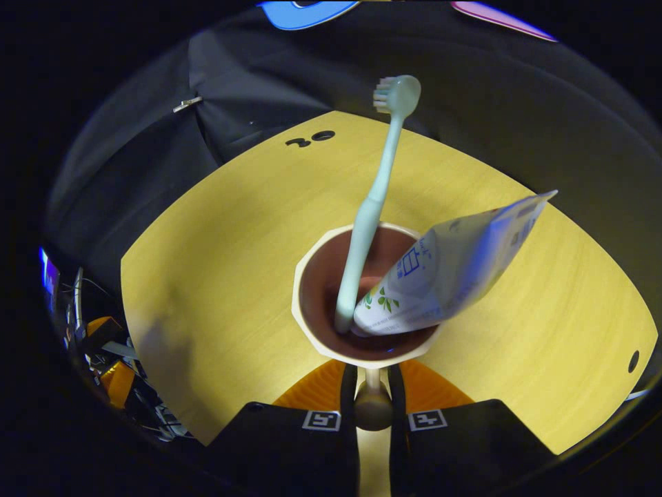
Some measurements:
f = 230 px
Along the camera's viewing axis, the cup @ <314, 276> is 111 mm out.
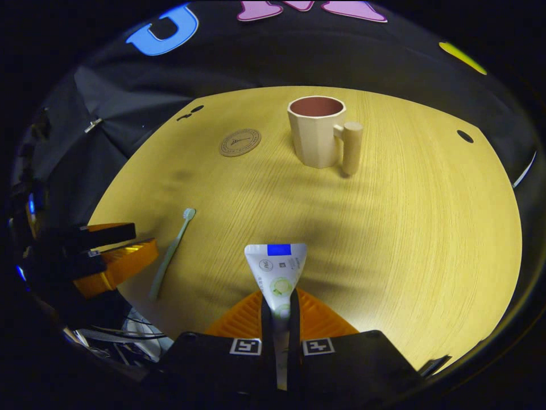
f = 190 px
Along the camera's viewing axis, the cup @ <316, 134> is 211 mm out.
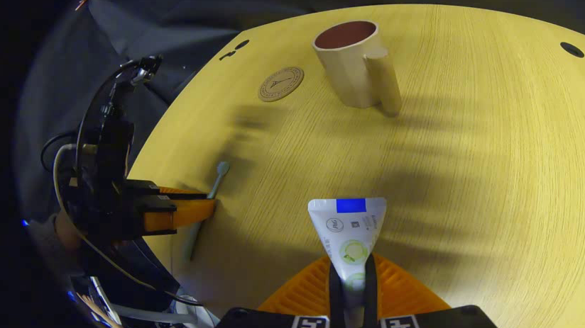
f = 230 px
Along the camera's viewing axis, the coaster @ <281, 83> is 386 mm out.
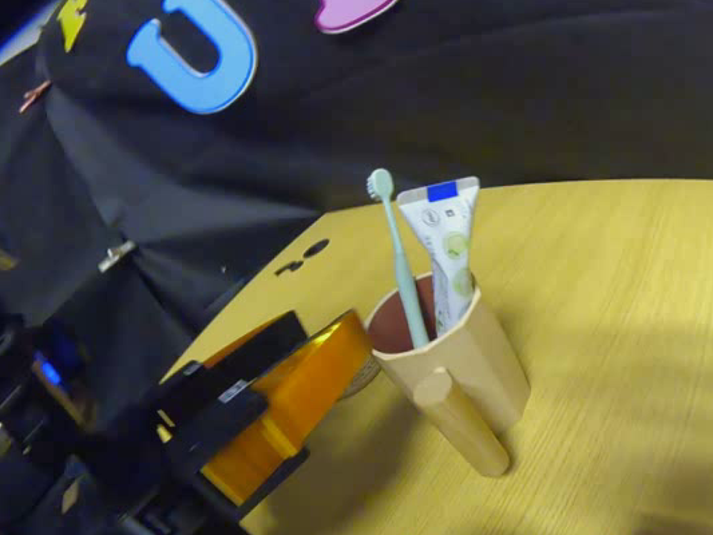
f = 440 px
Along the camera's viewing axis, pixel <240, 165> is 878 mm out.
